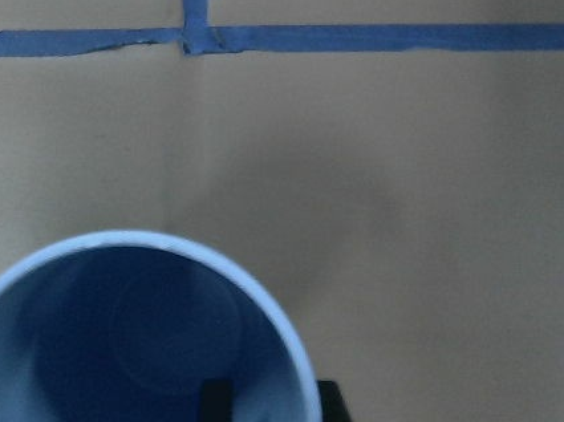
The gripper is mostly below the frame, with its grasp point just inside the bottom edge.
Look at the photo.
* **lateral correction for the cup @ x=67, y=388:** Left: 0.059 m.
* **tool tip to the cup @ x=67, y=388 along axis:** 0.016 m.
